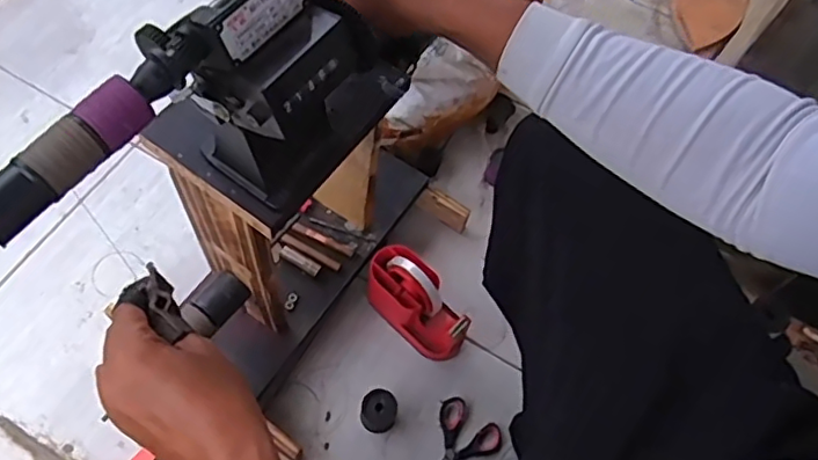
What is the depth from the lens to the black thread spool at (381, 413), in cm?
81.4
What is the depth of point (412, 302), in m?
0.818
